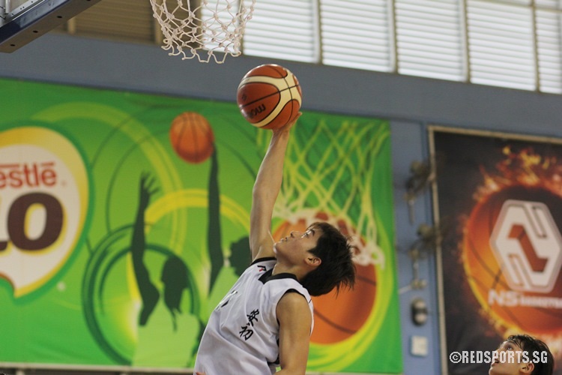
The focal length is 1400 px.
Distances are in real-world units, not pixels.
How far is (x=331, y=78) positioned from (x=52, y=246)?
3.58m

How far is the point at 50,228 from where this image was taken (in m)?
12.0

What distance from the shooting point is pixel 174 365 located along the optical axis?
1212cm

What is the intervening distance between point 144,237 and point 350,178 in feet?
7.64

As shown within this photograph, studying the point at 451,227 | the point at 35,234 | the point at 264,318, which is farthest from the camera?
the point at 451,227

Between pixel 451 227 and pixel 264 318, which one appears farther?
pixel 451 227

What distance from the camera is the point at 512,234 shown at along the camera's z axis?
47.5ft

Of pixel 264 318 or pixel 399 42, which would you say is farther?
pixel 399 42

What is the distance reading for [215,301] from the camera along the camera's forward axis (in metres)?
12.5

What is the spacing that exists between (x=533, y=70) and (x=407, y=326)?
11.9 feet

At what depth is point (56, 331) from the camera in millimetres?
11681

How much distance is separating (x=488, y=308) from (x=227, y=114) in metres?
3.28

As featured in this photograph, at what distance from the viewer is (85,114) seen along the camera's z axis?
12.5 meters

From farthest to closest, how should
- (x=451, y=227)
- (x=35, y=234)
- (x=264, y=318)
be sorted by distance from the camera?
(x=451, y=227) → (x=35, y=234) → (x=264, y=318)

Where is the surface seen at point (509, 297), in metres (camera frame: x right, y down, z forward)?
(2.30, 1.11, 14.12)

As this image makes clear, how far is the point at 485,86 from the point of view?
15.0 m

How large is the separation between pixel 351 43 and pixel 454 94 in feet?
4.17

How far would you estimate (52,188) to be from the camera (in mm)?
12154

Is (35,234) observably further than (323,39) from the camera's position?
No

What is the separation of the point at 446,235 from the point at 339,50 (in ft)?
7.12

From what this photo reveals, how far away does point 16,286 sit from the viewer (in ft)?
38.3

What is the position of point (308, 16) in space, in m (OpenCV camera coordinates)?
(0.28, -1.73, 14.15)

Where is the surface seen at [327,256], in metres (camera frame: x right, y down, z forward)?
(0.19, 0.28, 5.66)
